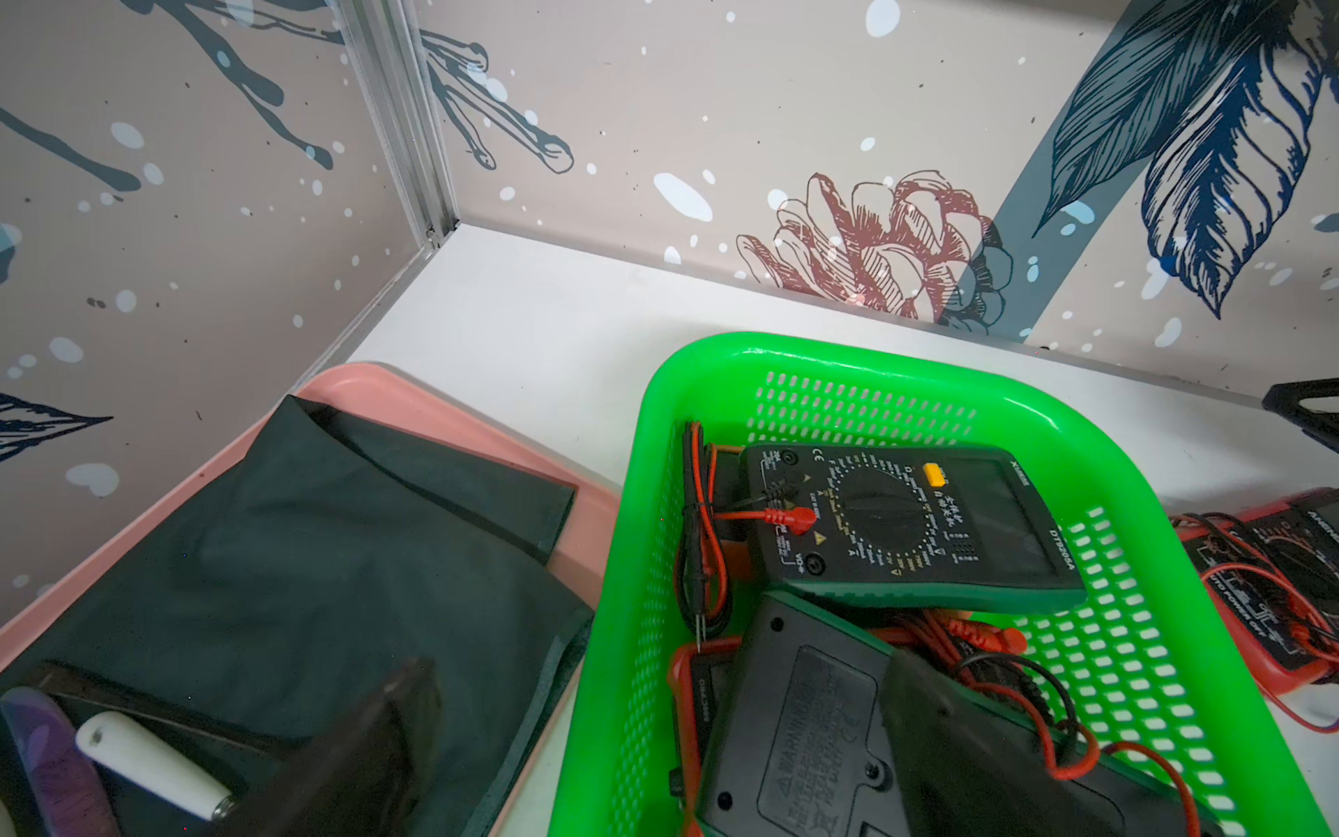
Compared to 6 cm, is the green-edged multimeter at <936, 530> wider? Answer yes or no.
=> Yes
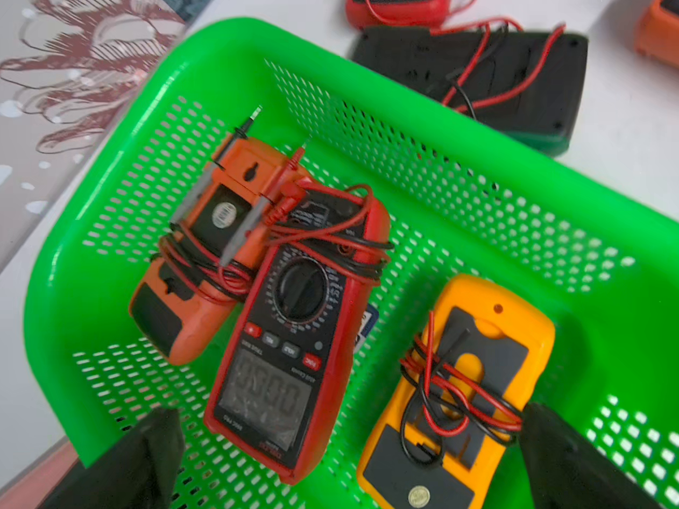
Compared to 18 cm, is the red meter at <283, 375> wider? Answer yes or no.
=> No
